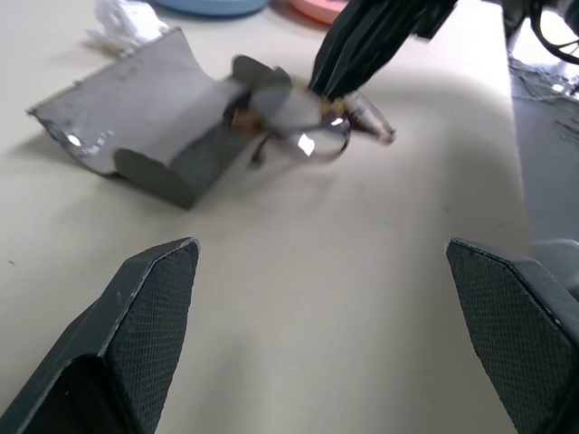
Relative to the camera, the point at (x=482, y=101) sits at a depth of 377 mm.
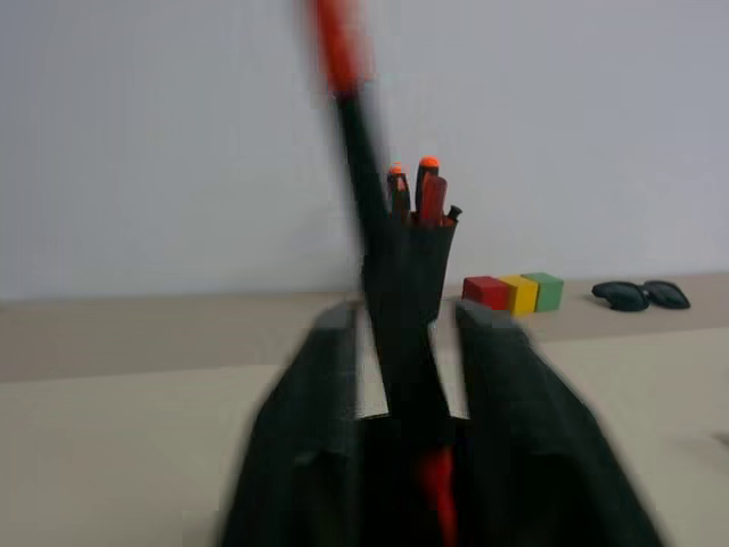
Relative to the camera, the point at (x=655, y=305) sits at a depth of 618 mm.
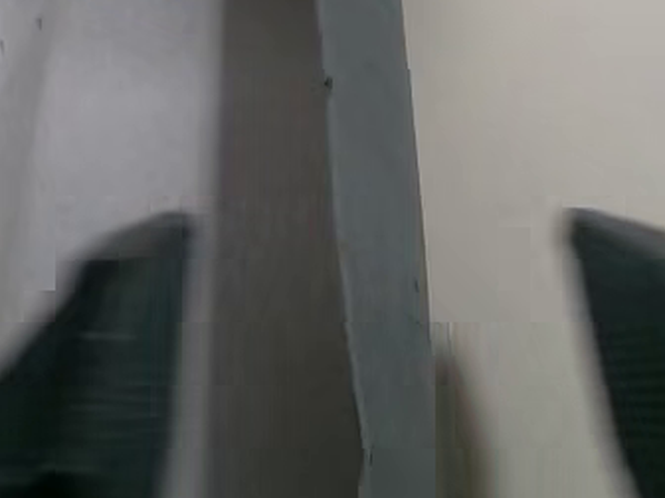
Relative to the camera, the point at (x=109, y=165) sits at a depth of 127 mm.
